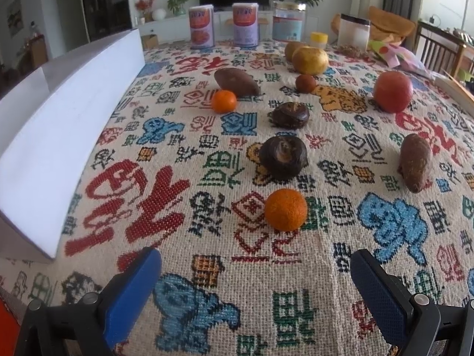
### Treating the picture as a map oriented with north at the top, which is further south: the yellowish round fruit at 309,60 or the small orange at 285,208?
The small orange.

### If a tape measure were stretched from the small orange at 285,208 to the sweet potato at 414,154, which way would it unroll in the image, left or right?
Right.

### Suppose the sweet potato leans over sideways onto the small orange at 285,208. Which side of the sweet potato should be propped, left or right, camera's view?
Left.

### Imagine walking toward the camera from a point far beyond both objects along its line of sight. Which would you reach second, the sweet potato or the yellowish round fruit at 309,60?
The sweet potato.

